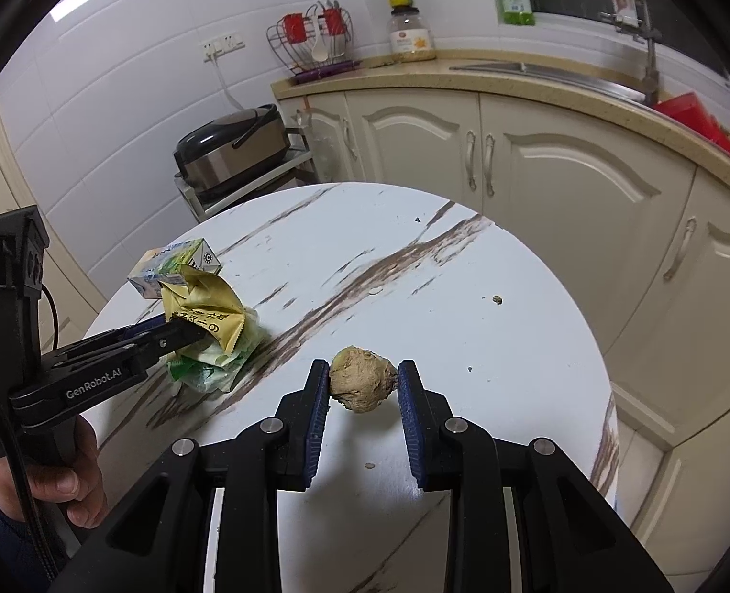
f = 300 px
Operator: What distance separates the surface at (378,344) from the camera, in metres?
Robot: 0.179 metres
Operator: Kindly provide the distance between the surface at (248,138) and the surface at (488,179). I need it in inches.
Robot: 24.7 inches
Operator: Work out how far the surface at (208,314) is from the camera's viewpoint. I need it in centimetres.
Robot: 15.8 centimetres
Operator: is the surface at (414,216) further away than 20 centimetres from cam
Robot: yes
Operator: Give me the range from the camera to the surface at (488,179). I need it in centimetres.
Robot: 54.1 centimetres
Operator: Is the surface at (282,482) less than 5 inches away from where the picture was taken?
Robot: yes
